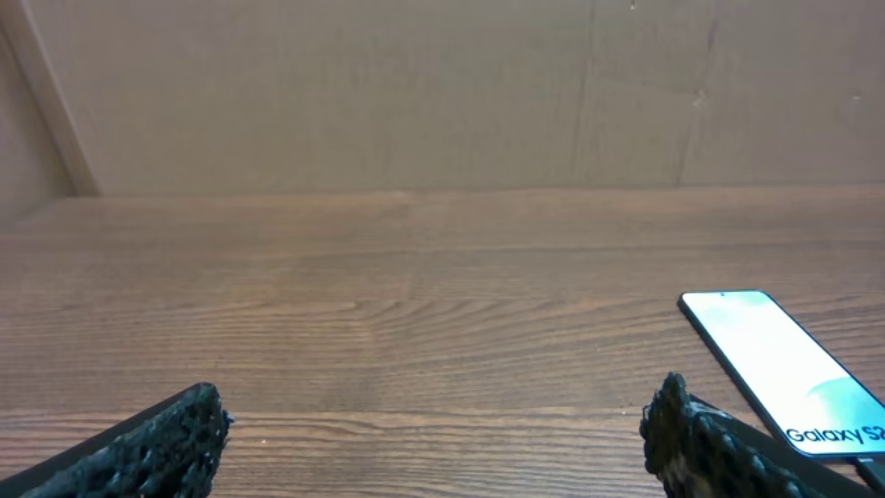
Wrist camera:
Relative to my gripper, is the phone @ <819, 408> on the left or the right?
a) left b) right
b)
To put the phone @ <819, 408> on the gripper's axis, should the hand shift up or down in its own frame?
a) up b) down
b)
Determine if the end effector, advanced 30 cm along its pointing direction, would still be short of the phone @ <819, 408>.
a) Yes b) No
b)
